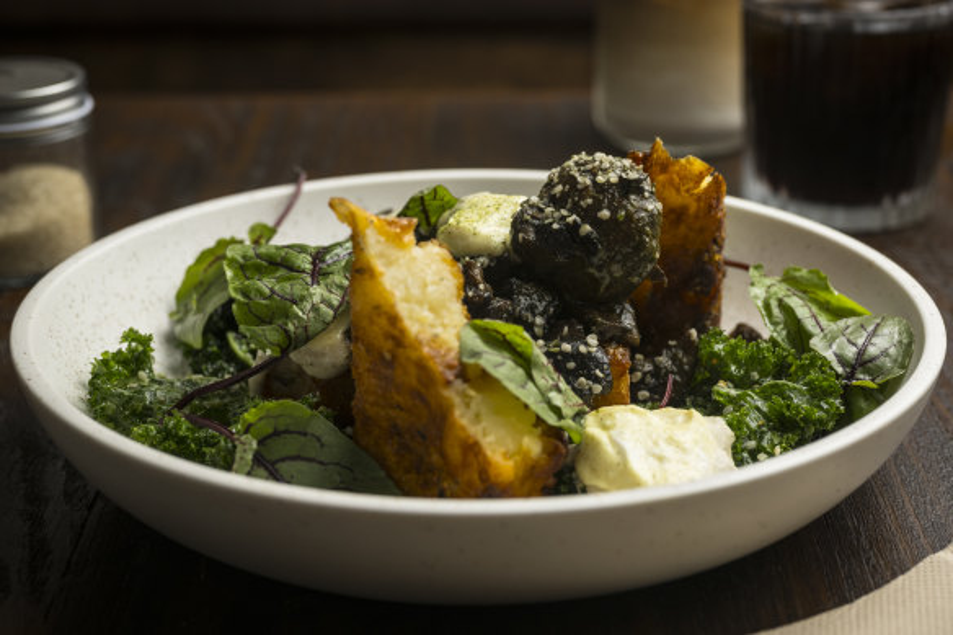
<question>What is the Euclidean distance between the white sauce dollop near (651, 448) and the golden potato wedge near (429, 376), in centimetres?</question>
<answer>5.9</answer>
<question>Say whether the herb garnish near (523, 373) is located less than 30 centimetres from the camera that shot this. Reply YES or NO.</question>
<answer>NO</answer>
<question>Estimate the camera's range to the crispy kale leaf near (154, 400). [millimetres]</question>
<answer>495</answer>
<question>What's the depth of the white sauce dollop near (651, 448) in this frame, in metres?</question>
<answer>0.429</answer>
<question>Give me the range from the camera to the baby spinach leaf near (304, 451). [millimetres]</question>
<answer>436</answer>
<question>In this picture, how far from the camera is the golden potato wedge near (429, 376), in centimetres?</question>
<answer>41.5</answer>
